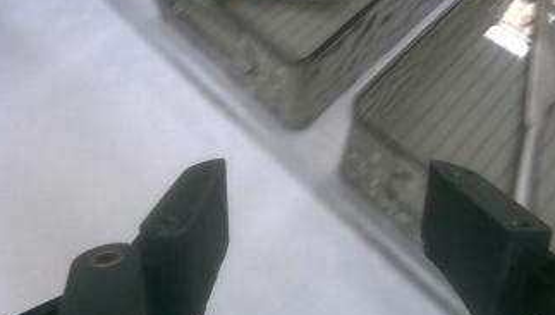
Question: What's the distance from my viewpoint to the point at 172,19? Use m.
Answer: 0.270 m

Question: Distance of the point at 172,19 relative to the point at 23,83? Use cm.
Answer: 11.5 cm

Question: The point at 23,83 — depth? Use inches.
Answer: 10.6 in

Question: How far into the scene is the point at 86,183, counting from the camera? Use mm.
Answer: 241 mm

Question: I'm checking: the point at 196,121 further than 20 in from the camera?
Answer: No

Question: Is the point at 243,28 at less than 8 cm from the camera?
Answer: No

